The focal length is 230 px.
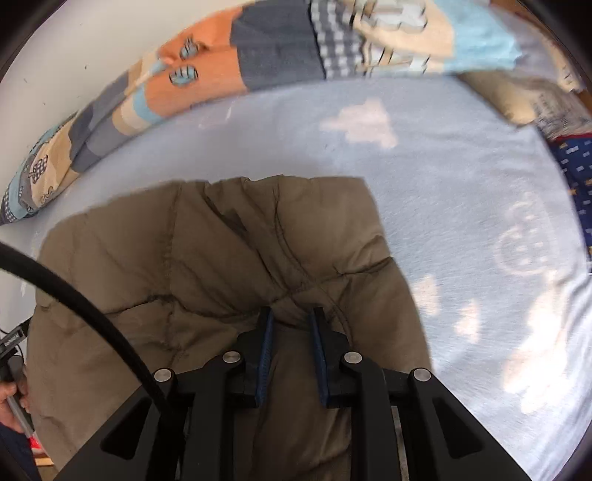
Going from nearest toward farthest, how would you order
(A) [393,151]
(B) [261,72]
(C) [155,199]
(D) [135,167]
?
(C) [155,199]
(A) [393,151]
(B) [261,72]
(D) [135,167]

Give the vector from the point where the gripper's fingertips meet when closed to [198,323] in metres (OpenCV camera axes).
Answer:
(-0.063, 0.008, 0.007)

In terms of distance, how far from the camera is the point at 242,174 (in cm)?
22.2

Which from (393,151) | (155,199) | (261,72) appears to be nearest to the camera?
(155,199)

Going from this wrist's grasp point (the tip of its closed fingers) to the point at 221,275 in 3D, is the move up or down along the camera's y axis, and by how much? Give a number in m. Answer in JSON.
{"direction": "up", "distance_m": 0.024}

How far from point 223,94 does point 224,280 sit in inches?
12.24

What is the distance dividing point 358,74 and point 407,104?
0.304 feet

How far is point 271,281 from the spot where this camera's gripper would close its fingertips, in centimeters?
2.5

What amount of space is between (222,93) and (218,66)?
1.94 inches

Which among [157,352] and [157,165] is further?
[157,165]

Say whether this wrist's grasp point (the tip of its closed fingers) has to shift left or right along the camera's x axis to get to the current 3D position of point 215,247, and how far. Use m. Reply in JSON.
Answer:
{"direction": "left", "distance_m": 0.049}

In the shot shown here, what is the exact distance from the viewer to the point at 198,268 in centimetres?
13.5

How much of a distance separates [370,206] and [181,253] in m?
0.127

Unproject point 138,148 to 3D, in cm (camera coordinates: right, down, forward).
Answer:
(-27.3, -18.9, 30.5)

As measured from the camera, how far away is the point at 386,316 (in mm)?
115

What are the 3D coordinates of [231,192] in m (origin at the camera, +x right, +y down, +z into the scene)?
(-0.039, -0.041, 0.141)

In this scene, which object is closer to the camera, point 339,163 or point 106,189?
point 339,163

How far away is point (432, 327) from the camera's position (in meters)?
0.127

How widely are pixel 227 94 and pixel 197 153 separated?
0.409 feet

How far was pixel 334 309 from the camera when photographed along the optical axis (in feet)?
0.424

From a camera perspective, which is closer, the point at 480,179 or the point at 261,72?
the point at 480,179

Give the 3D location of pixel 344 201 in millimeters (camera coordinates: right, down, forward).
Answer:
(32, -33, 134)

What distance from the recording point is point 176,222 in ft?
0.474

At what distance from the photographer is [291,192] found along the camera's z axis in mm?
135

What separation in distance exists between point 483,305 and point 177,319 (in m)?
0.217

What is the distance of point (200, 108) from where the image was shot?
11.86 inches

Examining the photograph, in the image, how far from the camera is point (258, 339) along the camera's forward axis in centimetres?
9.5
